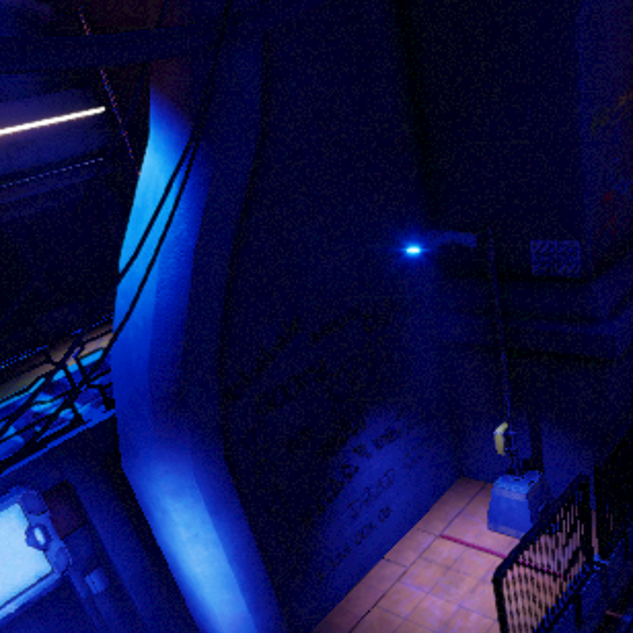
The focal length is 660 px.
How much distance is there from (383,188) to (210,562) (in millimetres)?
6629

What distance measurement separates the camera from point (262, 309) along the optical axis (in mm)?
9770

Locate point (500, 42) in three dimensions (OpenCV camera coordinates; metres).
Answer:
(2.85, -4.05, 10.50)

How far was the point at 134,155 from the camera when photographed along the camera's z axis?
45.6ft

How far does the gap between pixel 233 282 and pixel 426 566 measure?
6418mm

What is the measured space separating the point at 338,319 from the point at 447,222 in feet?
10.1

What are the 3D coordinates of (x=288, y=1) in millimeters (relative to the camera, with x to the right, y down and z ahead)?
(-165, -2375, 5614)

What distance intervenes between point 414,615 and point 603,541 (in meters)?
3.49

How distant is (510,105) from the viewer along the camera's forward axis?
422 inches

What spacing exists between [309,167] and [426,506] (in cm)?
714

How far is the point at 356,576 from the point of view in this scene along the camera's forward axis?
460 inches

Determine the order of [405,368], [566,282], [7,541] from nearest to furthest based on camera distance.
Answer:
[7,541] → [566,282] → [405,368]

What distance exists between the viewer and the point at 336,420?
11.0 metres

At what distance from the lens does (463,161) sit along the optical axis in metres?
11.7

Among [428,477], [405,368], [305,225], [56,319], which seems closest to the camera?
[305,225]

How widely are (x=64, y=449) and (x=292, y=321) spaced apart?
12.1 feet

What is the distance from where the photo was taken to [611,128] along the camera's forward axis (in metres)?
10.8

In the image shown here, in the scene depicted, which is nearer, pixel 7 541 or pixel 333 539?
pixel 7 541

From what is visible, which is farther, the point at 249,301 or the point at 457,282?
the point at 457,282

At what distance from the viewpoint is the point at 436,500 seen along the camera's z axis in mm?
13391

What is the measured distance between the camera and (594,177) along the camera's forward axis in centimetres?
1055

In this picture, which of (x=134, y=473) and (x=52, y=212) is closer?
(x=134, y=473)

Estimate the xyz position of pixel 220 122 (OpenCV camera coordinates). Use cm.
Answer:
(-111, -231, 882)
